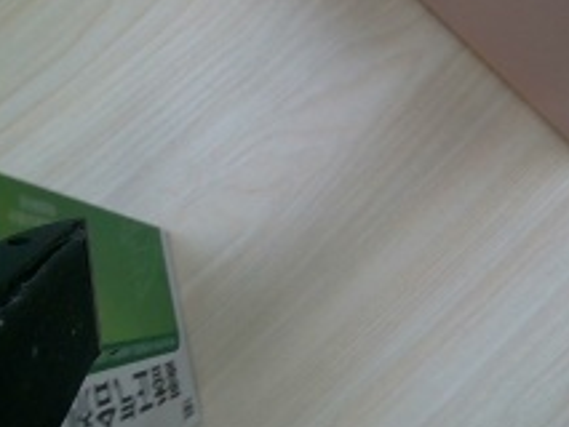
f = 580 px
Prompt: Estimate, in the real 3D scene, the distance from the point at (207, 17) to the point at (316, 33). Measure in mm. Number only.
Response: 58

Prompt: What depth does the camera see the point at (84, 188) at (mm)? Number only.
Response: 300

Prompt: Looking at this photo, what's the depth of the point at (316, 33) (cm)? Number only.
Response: 29.9

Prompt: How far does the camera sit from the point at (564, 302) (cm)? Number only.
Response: 26.6

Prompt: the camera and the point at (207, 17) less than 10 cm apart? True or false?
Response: false

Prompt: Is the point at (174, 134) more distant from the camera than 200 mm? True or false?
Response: true

